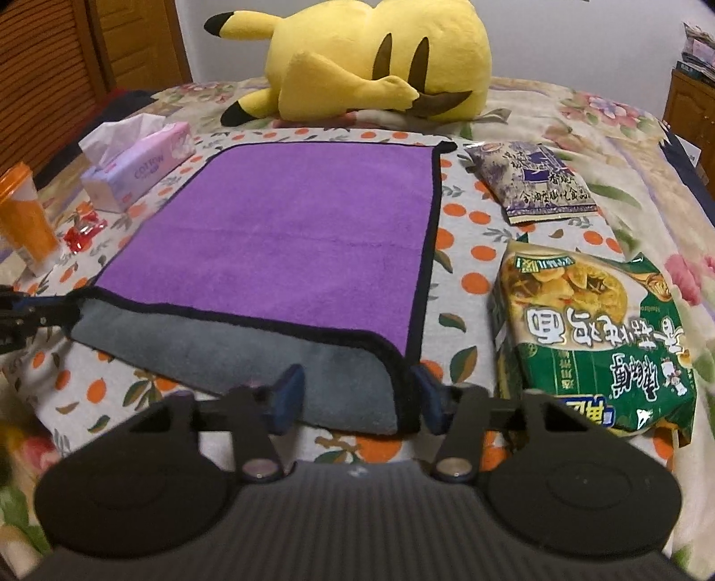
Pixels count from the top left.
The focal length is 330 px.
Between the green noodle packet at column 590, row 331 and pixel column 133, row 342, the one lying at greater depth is pixel column 133, row 342.
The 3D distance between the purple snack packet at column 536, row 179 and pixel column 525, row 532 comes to 0.317 metres.
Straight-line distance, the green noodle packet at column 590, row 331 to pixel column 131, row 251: 0.377 metres.
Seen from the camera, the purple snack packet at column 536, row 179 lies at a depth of 0.275 metres.
